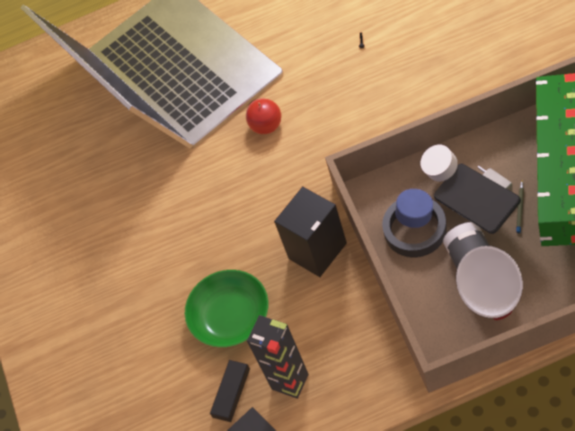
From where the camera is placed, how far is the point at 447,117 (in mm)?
1878

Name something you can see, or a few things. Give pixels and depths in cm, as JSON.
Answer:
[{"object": "pen", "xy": [520, 209], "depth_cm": 183.1}, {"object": "block", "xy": [230, 391], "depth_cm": 175.5}]

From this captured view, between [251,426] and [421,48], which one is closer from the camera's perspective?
[251,426]

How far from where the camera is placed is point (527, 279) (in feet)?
5.831

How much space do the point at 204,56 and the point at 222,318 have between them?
0.517 meters

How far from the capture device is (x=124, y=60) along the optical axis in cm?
213.2

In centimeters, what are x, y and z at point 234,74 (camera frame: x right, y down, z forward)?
(-9.3, -24.5, 206.9)

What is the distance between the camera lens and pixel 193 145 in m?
2.013

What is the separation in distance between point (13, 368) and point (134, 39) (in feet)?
2.119

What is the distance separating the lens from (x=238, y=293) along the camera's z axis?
1855mm

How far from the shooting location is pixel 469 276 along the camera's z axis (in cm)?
172.5

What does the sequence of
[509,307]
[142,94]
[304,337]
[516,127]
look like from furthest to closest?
[142,94] → [516,127] → [304,337] → [509,307]

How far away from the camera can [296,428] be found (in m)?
1.728

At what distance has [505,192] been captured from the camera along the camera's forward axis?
1.768m

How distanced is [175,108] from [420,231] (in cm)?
49.5

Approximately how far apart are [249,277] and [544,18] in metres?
0.681

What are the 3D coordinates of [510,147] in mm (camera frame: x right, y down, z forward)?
(357, -108, 1900)

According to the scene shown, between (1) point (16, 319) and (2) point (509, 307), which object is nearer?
(2) point (509, 307)
